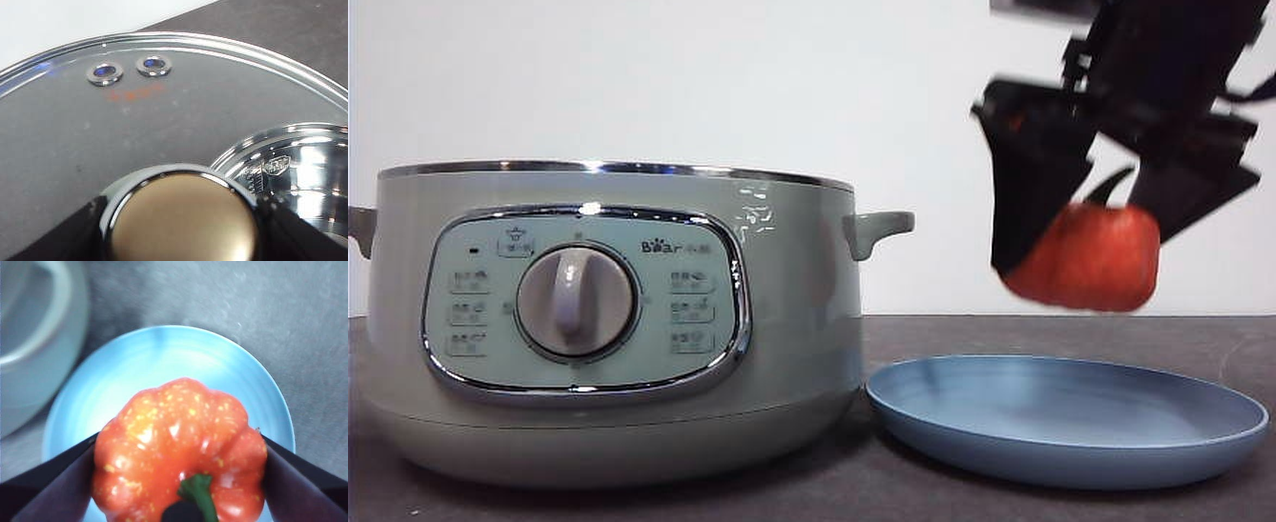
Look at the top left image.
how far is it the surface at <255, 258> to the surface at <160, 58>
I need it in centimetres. 12.7 cm
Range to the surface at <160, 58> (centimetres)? 21.2 cm
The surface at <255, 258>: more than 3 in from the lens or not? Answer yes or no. Yes
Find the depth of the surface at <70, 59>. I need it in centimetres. 20.7 cm
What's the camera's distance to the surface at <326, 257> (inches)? 3.5 in
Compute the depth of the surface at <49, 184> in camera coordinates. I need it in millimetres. 190 mm
